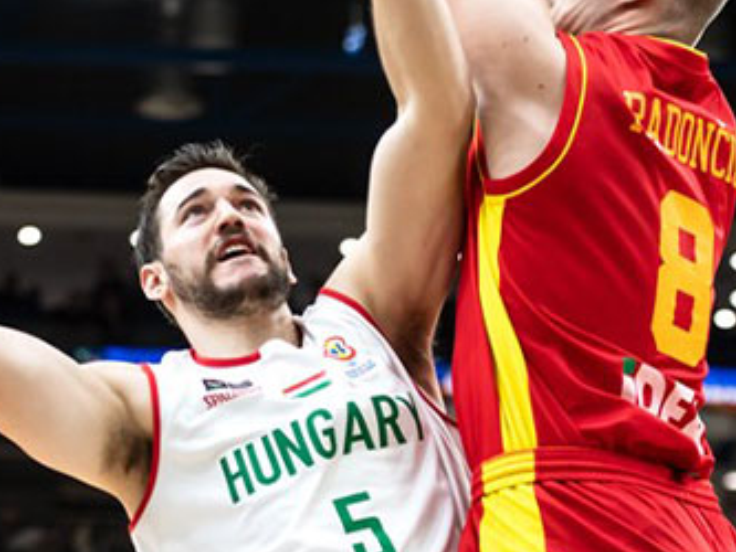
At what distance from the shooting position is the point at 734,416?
88.0ft

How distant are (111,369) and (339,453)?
477 millimetres

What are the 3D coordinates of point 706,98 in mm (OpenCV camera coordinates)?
(640, -337, 4118)

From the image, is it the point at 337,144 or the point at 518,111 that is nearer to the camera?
the point at 518,111

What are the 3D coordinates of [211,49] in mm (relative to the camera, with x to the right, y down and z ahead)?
(-1585, -2287, 21862)

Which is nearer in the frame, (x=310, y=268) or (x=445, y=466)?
(x=445, y=466)

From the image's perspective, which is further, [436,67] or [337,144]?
[337,144]

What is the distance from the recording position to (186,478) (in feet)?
13.3

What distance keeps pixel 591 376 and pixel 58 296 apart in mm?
26133

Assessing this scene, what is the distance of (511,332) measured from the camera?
12.3 feet

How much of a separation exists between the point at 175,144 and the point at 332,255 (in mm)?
3041

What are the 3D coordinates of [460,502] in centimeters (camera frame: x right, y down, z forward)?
(17, 42, 405)

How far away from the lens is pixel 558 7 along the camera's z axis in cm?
416

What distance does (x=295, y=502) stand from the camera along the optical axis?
3.97m

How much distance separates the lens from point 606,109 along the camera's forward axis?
380 centimetres

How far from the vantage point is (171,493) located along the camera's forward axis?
405 cm

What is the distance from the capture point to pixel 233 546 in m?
3.99

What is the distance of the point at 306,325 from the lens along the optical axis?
4.31 m

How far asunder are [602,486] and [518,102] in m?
0.69

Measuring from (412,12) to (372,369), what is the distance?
2.67 feet

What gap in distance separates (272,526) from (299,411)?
0.23m
